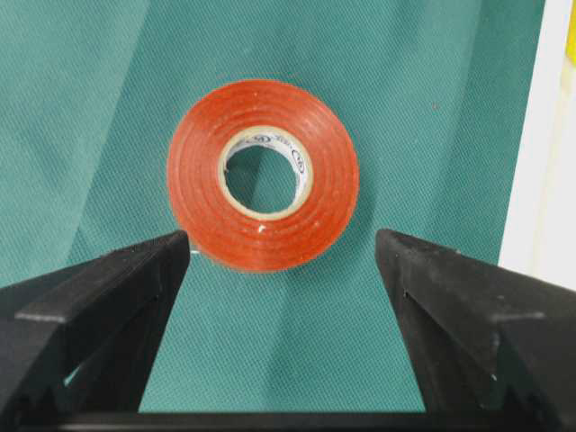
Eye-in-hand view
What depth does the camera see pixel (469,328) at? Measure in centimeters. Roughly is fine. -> 10 centimeters.
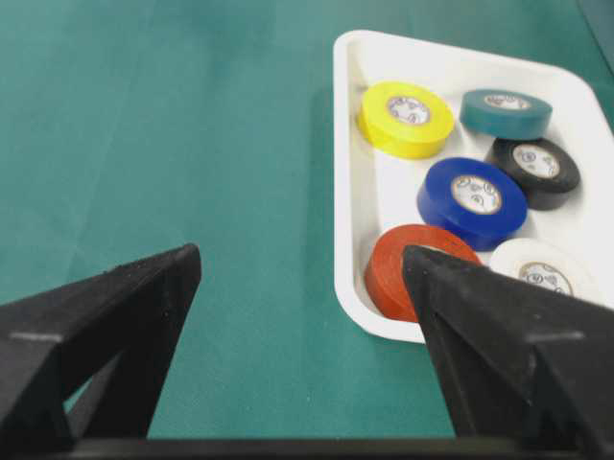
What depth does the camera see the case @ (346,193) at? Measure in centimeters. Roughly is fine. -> 39 centimeters.
